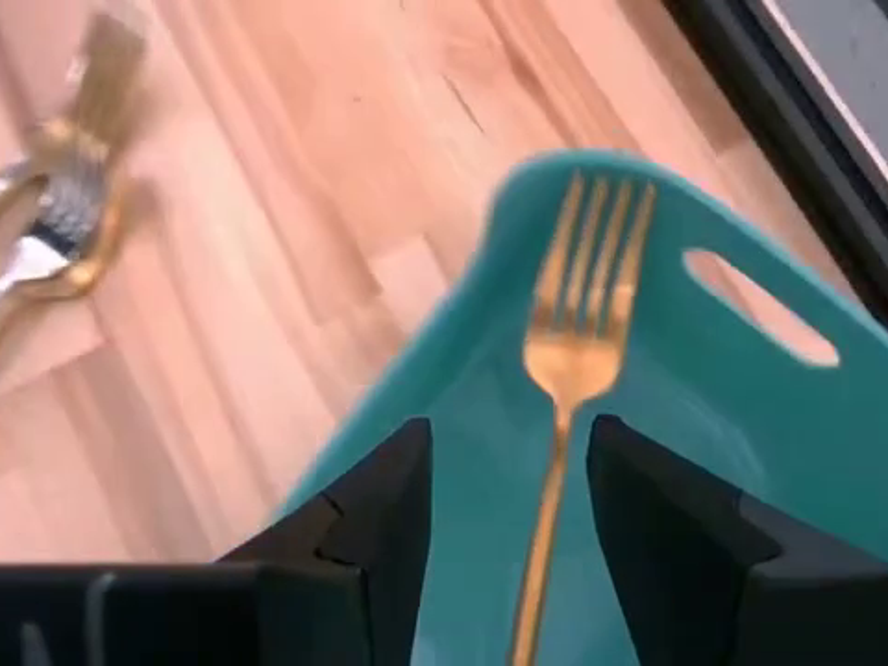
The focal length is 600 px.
the gold fork at 578,333 separation from fingertips	0.064m
